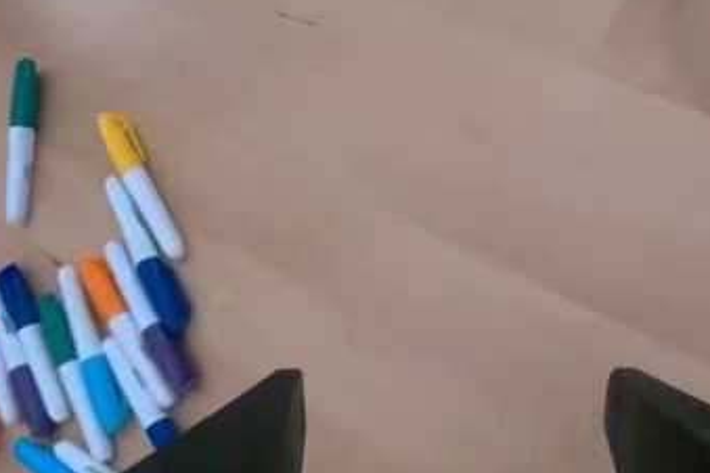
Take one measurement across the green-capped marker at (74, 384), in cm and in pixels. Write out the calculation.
Physical span ≈ 8.8 cm
Opposite edges: (44, 296), (101, 460)
Span in the image = sqrt((101 - 44)^2 + (460 - 296)^2) = 174 px
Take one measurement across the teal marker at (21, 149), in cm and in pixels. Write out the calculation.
Physical span ≈ 8.8 cm
Opposite edges: (15, 224), (29, 60)
Span in the image = sqrt((29 - 15)^2 + (224 - 60)^2) = 165 px
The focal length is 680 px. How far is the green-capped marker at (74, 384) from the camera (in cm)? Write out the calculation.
Depth = focal length * physical span / span in the image = 680 * 8.8 / 174 = 34.4 cm
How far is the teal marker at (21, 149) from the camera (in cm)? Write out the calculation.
Depth = focal length * physical span / span in the image = 680 * 8.8 / 165 = 36.3 cm
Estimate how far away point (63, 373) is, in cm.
32.8
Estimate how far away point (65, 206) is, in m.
0.35
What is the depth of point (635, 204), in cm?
28.1
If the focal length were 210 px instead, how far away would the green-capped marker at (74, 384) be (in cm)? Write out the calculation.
Depth = focal length * physical span / span in the image = 210 * 8.8 / 174 = 10.6 cm
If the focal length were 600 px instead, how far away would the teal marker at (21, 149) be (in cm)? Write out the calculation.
Depth = focal length * physical span / span in the image = 600 * 8.8 / 165 = 32.0 cm
